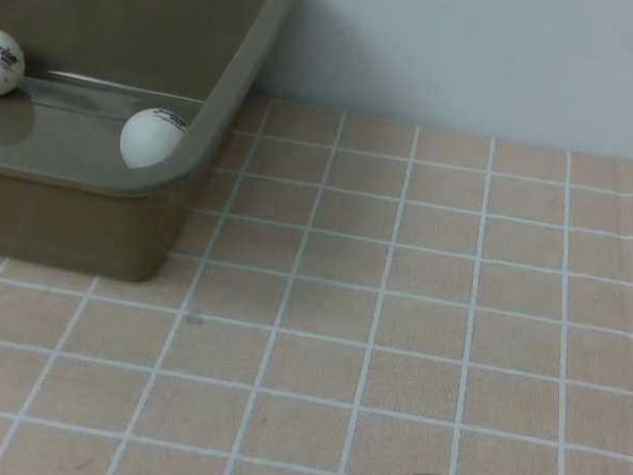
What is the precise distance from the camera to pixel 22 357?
450 millimetres

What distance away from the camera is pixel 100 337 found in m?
0.461

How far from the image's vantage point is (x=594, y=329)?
0.482 m

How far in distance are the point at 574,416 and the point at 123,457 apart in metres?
0.206

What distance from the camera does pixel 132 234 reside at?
1.484 feet

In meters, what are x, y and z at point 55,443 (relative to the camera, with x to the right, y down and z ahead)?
(-0.113, 0.089, 0.414)

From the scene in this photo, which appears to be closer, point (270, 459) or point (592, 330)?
point (270, 459)

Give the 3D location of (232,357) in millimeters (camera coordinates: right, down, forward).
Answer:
(-40, 57, 456)

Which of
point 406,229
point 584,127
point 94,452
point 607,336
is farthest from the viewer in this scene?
point 584,127

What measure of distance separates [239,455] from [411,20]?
0.955 feet

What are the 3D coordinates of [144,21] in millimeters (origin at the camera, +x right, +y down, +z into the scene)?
(-104, -130, 596)

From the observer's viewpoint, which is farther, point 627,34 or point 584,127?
point 584,127

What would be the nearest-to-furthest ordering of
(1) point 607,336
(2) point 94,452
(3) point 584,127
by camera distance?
(2) point 94,452 → (1) point 607,336 → (3) point 584,127

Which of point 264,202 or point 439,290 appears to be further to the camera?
point 264,202

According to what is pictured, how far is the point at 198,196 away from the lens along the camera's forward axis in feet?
1.758

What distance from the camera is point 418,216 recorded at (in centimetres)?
54.4

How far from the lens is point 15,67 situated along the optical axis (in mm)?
600

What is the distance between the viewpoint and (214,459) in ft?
1.348

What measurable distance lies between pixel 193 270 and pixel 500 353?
0.164 meters

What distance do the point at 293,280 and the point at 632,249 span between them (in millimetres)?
193

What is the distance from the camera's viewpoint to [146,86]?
61.9 cm

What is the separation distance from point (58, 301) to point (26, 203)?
0.058 m

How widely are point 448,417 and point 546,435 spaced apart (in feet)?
0.149
